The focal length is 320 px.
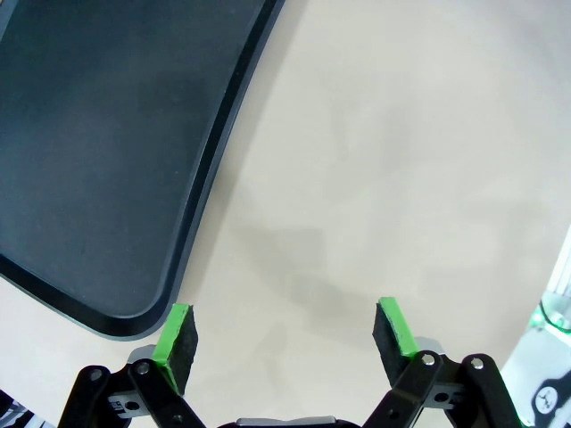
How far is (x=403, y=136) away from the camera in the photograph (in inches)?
7.93

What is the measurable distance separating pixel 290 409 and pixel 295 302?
105mm

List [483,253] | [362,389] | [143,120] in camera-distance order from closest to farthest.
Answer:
[143,120], [483,253], [362,389]

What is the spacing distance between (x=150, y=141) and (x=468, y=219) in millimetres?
232

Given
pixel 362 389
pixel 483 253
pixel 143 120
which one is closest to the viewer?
pixel 143 120

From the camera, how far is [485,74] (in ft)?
0.63

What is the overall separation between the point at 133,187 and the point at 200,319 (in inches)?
4.19

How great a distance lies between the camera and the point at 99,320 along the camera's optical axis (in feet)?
0.71

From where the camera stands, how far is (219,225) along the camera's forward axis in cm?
21.2

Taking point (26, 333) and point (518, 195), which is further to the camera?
point (26, 333)

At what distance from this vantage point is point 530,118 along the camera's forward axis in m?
0.20

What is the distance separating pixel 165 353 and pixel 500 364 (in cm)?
29.8

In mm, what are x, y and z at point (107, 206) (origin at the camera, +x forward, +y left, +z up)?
(207, 127, 9)

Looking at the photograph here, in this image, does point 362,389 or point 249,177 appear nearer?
point 249,177

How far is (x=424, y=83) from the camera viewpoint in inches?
7.65

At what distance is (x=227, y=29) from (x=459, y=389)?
228 millimetres

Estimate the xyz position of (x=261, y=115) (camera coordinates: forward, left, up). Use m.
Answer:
(0.199, 0.015, 0.066)

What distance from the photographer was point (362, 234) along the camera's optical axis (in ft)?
0.70

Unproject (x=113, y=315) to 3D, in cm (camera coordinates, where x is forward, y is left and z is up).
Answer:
(22.2, 13.4, -7.5)

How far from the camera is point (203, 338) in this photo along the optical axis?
0.23 meters

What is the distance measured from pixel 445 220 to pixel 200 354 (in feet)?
0.69

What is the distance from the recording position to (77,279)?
21.7cm
